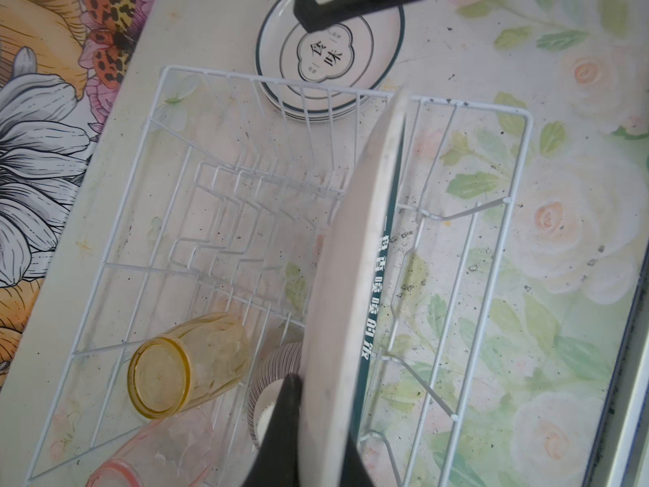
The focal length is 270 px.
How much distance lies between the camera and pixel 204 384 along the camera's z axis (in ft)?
0.774

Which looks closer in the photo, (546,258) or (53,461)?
(546,258)

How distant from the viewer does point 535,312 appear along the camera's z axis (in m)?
0.285

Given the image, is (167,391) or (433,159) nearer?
(167,391)

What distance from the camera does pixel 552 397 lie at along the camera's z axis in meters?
0.275

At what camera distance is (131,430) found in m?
0.345

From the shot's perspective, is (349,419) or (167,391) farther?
(167,391)

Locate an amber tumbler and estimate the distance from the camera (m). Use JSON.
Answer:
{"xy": [185, 362], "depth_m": 0.225}

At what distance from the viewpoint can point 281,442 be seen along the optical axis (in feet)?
0.221

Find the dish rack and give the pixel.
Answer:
(476, 106)

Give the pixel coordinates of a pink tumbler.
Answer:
(148, 455)

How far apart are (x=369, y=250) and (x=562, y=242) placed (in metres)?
0.317

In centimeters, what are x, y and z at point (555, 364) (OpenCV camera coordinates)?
(21.7, 10.7, 27.7)

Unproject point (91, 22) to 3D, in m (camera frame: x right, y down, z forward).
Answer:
(-0.354, -0.313, 0.382)

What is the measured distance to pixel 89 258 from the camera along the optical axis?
39.5 cm

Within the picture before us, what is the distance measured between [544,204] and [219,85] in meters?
0.429

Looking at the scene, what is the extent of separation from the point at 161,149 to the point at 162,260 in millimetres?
157

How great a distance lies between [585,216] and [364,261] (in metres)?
0.334

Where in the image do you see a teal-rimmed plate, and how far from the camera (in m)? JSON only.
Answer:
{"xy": [359, 235], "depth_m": 0.066}

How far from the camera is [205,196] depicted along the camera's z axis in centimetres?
37.0

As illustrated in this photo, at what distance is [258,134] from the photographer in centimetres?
36.4
